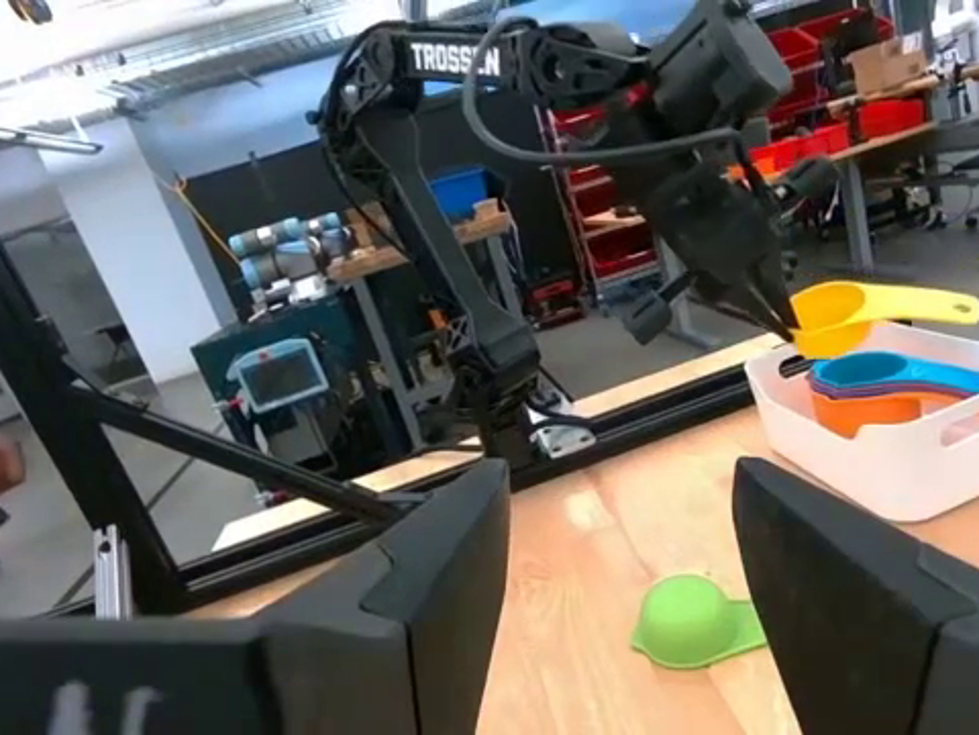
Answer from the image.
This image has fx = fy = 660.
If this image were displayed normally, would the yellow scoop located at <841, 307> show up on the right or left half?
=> right
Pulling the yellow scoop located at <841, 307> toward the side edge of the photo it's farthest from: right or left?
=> left
